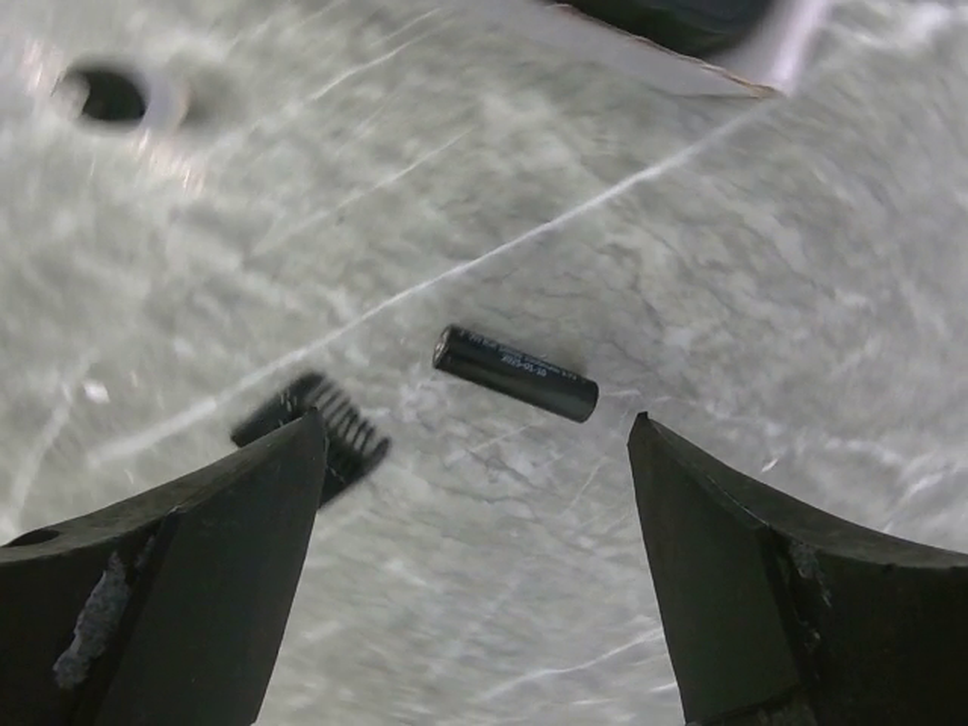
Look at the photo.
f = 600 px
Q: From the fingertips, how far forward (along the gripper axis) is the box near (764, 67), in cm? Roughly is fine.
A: 7cm in the pointing direction.
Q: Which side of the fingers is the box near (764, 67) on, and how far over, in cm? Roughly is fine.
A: About 7cm to the right, I think.
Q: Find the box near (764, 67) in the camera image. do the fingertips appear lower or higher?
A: The fingertips are lower in the camera image.
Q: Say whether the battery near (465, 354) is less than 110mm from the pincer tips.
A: yes
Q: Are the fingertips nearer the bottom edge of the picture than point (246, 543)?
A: No.
